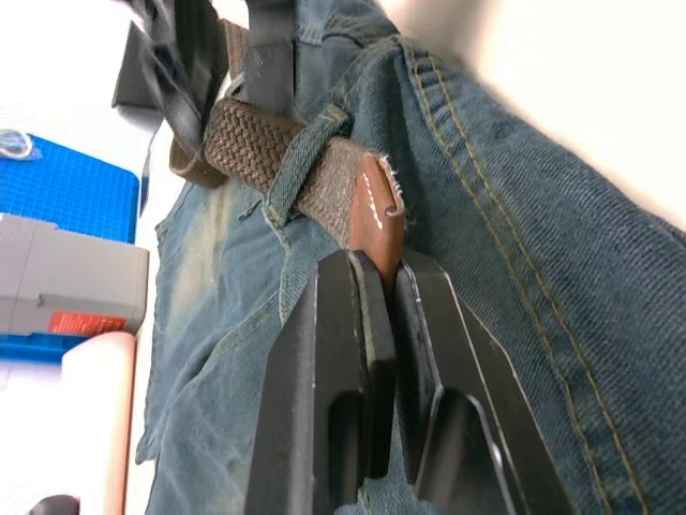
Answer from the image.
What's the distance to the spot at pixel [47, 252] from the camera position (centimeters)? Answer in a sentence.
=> The distance between the lens and the spot at pixel [47, 252] is 48.0cm.
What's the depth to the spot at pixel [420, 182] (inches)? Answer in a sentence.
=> The distance between the lens and the spot at pixel [420, 182] is 5.7in.
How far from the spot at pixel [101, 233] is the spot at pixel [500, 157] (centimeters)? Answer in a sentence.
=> Measured in 3D, the distance from the spot at pixel [500, 157] to the spot at pixel [101, 233] is 65.6cm.
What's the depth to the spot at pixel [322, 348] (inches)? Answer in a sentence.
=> The distance between the lens and the spot at pixel [322, 348] is 2.4in.
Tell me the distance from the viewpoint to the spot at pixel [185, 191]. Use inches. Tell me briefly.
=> The spot at pixel [185, 191] sits 17.9in from the camera.
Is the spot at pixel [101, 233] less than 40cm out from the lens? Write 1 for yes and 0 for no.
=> 0
